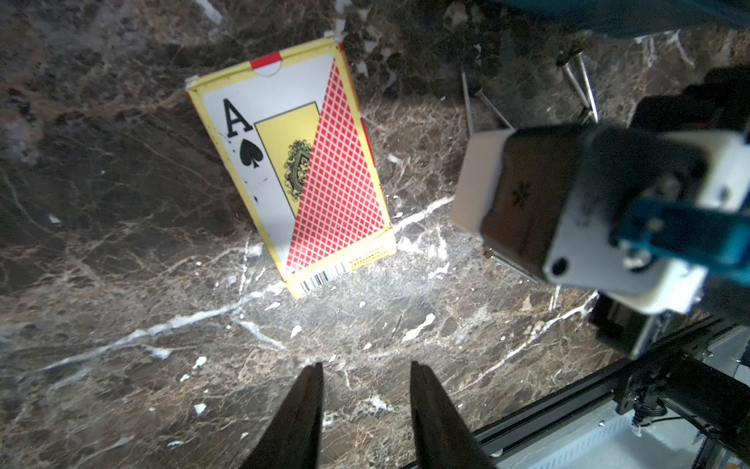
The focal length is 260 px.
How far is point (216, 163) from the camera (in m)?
0.129
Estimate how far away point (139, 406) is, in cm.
14.6
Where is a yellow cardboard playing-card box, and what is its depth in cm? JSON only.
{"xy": [277, 106], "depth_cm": 11.4}
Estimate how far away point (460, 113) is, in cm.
16.7
